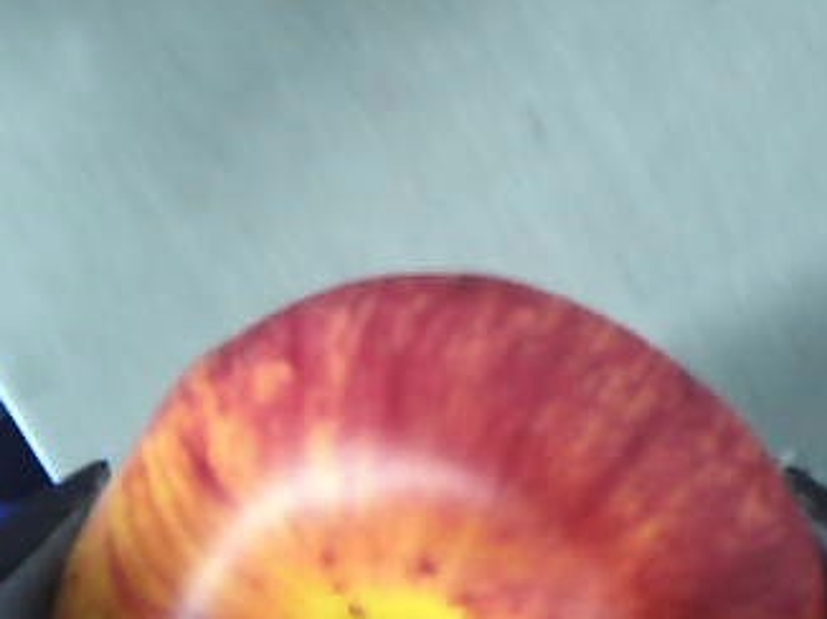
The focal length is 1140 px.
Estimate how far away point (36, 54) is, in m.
0.366
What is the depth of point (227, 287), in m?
0.357
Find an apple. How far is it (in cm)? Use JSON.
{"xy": [435, 539], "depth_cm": 8.9}
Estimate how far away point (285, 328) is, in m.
0.101
